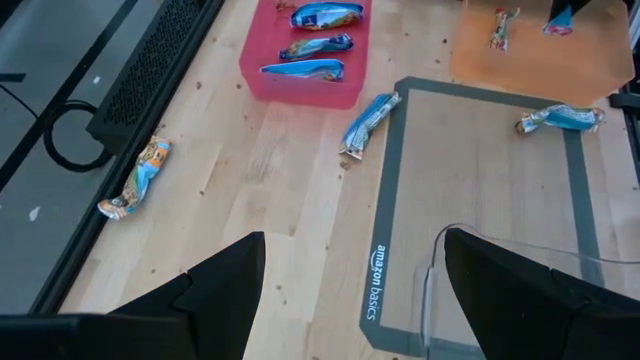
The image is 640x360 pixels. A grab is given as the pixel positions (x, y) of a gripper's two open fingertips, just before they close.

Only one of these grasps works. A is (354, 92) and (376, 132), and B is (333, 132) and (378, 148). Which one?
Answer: B

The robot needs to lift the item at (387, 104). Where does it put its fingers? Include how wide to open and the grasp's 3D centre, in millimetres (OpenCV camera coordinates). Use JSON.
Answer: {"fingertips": [[338, 126], [389, 130]], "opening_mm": 79, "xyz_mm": [64, -84, 496]}

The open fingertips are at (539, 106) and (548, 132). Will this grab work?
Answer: Yes

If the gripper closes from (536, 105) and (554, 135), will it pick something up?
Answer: Yes

